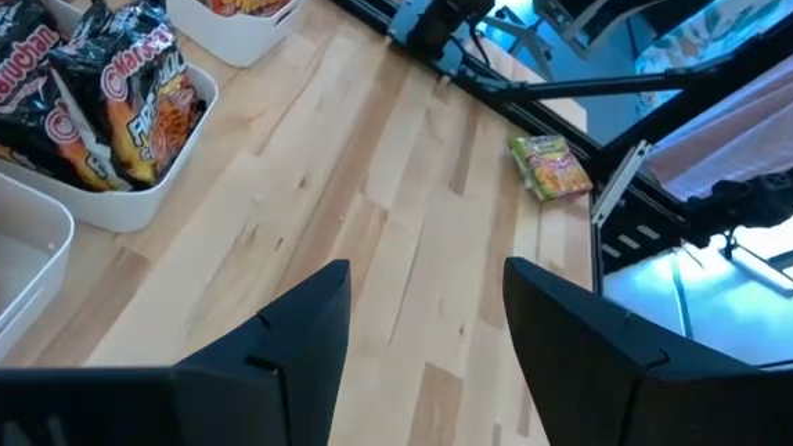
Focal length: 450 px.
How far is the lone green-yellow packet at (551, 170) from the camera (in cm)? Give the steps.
Physical size ~ 10.8 cm
Edges: (534, 135), (565, 196)
Size in the image = sqrt((565 - 534)**2 + (196 - 135)**2) = 68 px
Distance = focal length * physical size / size in the image = 450 * 10.8 / 68 = 71.5 cm
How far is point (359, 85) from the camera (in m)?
0.615
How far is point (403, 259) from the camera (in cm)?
50.1
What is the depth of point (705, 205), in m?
0.828
